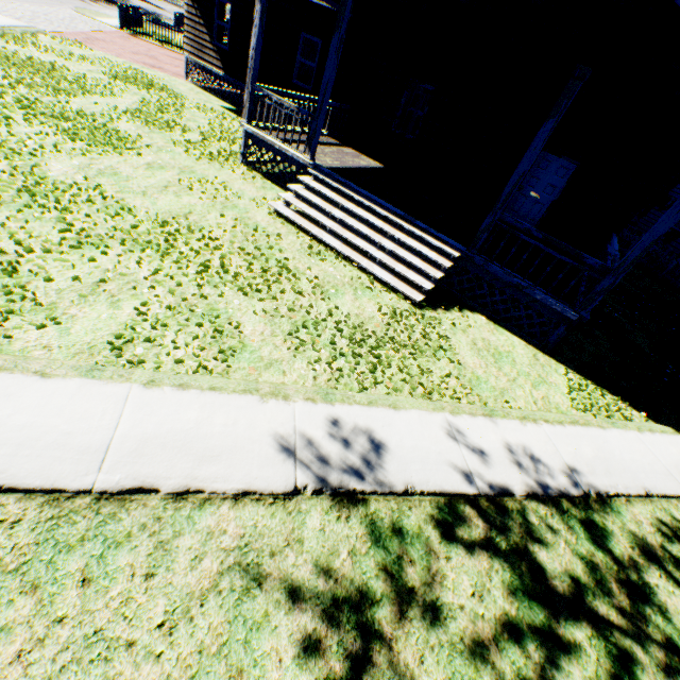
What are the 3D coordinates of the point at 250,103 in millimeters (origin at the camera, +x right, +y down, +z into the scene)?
(-2521, -6638, 9547)

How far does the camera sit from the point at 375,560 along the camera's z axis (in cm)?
315

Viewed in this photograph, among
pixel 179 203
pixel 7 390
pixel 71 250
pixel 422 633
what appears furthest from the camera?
pixel 179 203

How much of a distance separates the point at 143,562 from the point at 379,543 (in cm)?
202

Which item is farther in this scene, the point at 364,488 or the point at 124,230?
the point at 124,230

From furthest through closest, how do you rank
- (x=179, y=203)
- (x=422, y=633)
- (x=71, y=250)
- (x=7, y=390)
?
(x=179, y=203) > (x=71, y=250) > (x=7, y=390) > (x=422, y=633)

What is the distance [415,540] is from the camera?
3.41 meters

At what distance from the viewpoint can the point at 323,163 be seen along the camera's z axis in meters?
9.70

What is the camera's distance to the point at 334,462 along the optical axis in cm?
377

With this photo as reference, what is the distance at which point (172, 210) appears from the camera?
698 centimetres

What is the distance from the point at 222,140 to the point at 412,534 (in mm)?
12894

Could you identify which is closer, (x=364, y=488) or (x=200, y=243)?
(x=364, y=488)

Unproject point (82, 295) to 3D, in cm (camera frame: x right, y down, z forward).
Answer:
(-341, -58, 450)

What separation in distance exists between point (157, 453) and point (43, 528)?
91 cm

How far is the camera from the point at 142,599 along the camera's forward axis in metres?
2.46

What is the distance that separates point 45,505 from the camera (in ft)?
8.81

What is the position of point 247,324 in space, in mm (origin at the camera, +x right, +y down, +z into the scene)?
(-1406, -233, 5141)

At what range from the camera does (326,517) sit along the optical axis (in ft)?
10.8

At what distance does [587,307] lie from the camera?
673 centimetres

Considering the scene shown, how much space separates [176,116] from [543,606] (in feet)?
51.8

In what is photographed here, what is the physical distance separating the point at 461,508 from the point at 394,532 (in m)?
0.94

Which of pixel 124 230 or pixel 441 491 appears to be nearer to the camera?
pixel 441 491

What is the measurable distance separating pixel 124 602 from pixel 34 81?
1419 cm
